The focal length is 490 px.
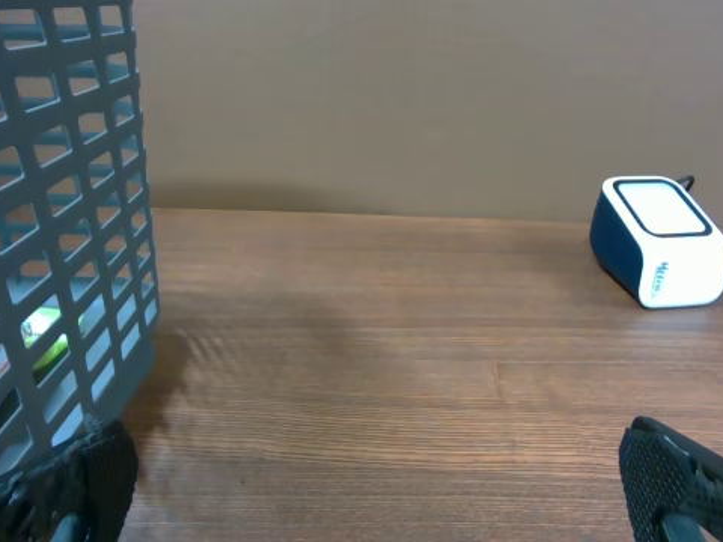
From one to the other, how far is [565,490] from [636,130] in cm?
44.7

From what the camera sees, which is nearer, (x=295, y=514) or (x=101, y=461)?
(x=101, y=461)

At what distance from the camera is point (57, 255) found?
0.21 metres

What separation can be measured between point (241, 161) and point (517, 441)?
1.517ft

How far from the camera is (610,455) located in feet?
0.99

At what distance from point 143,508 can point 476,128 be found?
0.49 m

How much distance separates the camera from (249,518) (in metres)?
0.27

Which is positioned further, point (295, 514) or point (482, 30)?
point (482, 30)

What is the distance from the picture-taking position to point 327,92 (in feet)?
1.84

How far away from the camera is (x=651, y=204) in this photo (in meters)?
0.46

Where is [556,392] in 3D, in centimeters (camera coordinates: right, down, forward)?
(14.3, 8.9, 35.1)

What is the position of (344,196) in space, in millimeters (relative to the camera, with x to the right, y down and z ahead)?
(-22, -95, 626)

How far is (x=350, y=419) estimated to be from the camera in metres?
0.33

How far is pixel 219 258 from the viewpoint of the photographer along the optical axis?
525mm

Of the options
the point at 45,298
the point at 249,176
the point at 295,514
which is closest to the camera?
the point at 45,298

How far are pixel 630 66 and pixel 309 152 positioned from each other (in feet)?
1.23

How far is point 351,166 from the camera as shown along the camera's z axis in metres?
0.60
